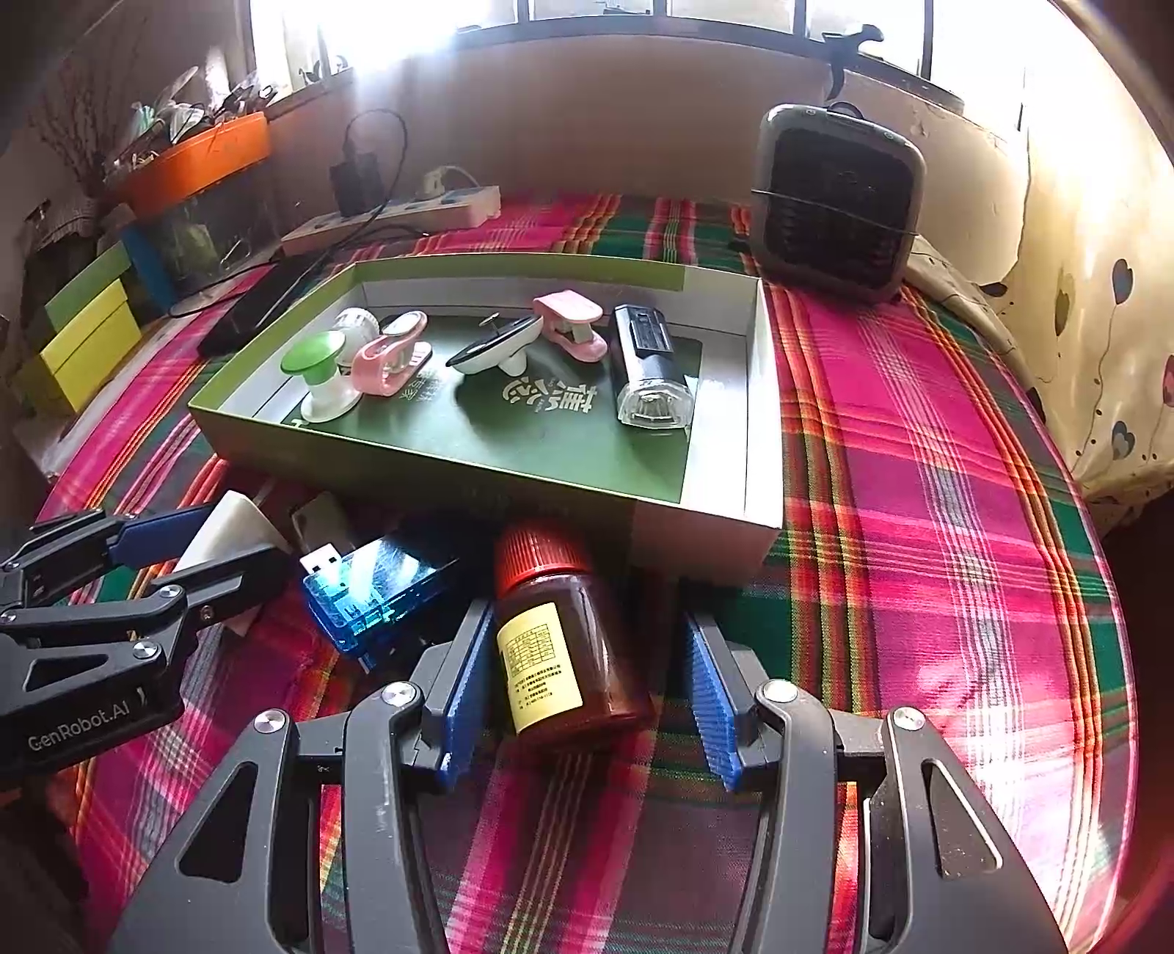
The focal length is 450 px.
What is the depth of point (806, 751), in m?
0.060
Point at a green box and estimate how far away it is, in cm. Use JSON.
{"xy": [705, 529], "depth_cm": 11.1}
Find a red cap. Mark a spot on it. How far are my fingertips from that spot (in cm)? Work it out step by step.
Where the fingertips would meet: pixel (587, 617), depth ≈ 12.9 cm
Red cap: pixel (542, 557), depth ≈ 10.9 cm
Ahead = object depth − fingertip depth = 10.9 − 12.9 = -2.0 cm
Right of the fingertips ≈ -1.1 cm
Down from the fingertips ≈ -2.1 cm
Straight-line distance = √(ahead² + right² + down²) = √((-2.0)² + (-1.1)² + (-2.1)²) = 3.1 cm
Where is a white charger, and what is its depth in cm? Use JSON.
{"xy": [228, 525], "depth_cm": 11.3}
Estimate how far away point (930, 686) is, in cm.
10.3
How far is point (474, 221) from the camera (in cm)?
35.3
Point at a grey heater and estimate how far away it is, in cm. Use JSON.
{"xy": [837, 199], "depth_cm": 20.9}
